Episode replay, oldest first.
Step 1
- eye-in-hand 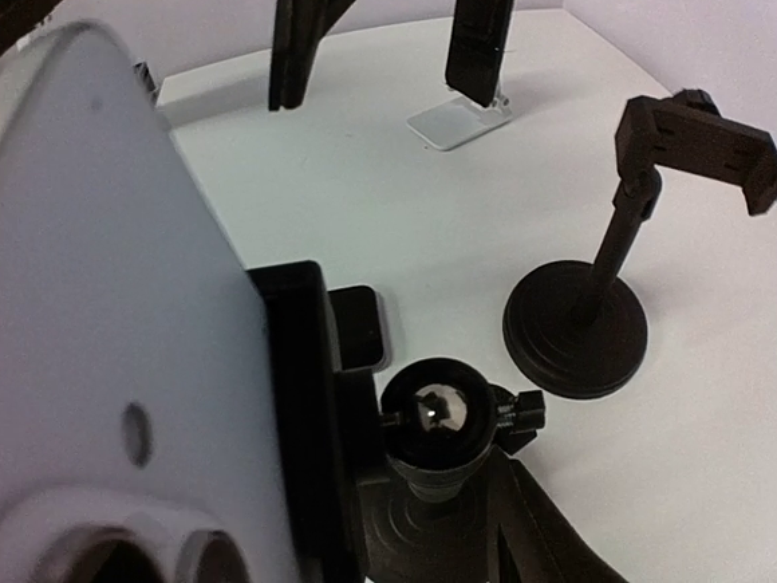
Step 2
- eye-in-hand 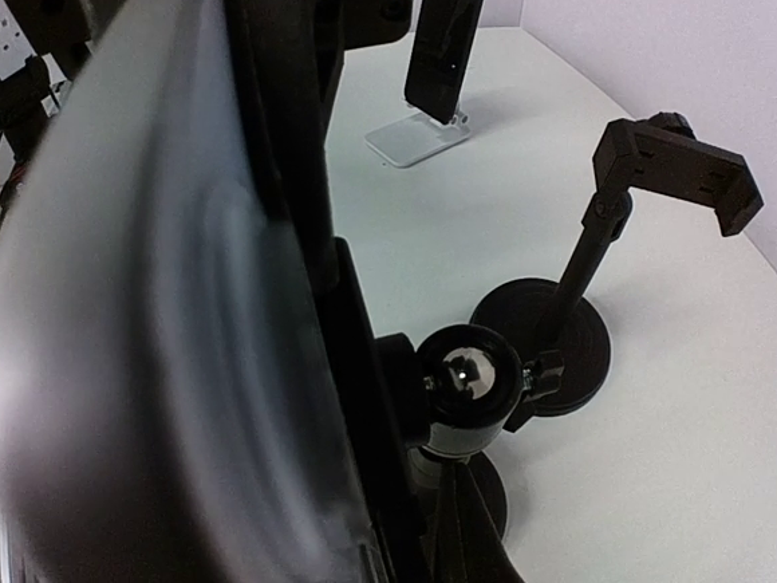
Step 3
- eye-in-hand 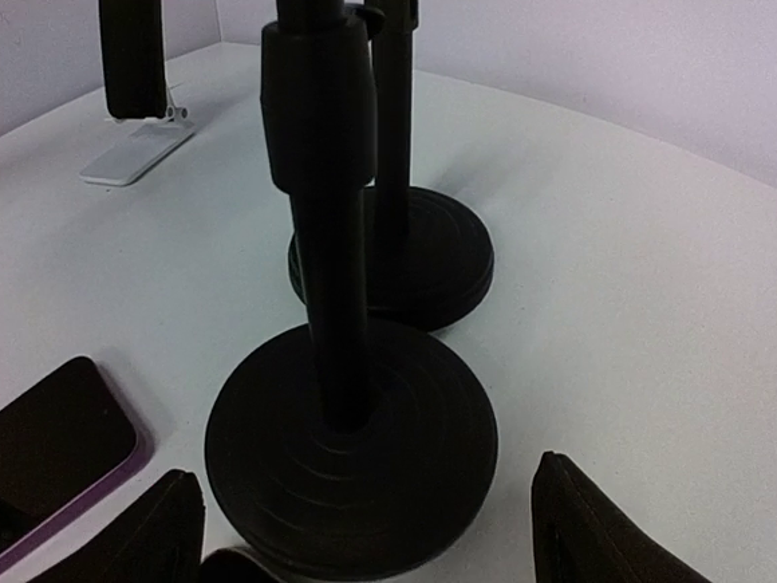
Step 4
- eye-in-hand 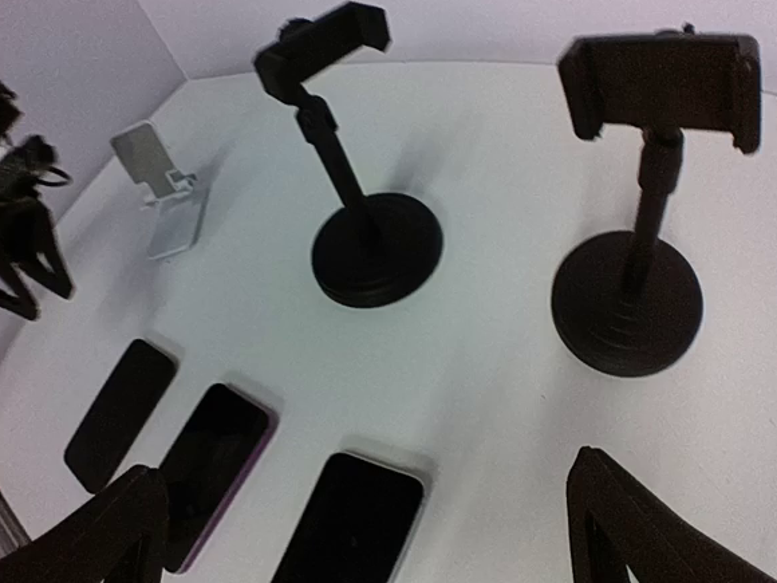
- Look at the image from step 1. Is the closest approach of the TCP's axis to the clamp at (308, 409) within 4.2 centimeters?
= Yep
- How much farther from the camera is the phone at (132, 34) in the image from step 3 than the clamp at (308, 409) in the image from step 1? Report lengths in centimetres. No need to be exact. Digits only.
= 24
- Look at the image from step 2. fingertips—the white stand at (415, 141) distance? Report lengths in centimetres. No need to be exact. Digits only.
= 44
